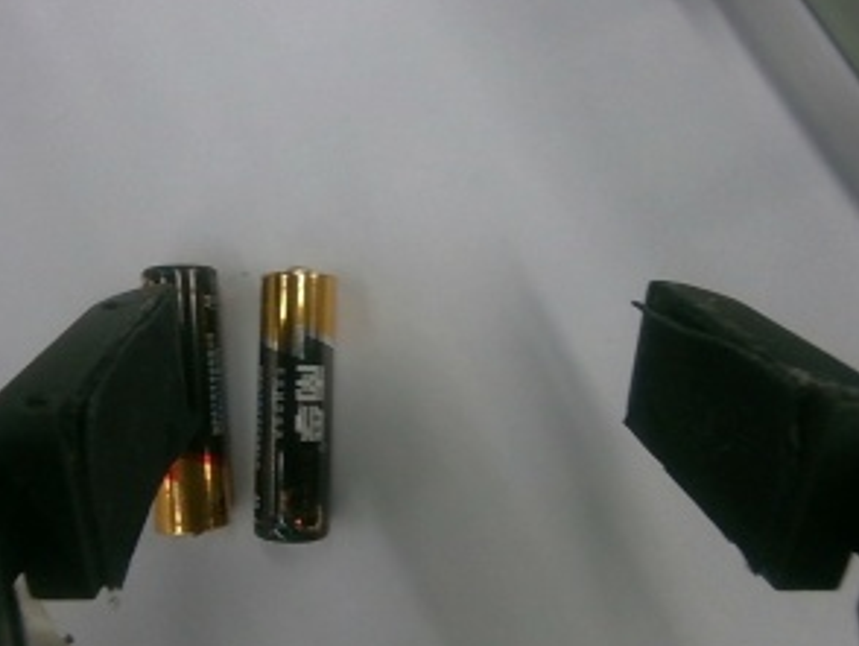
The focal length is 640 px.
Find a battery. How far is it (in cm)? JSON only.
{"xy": [299, 290], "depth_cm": 11.6}
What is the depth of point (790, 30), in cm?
12.6
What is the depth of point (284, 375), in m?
0.12
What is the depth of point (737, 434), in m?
0.08
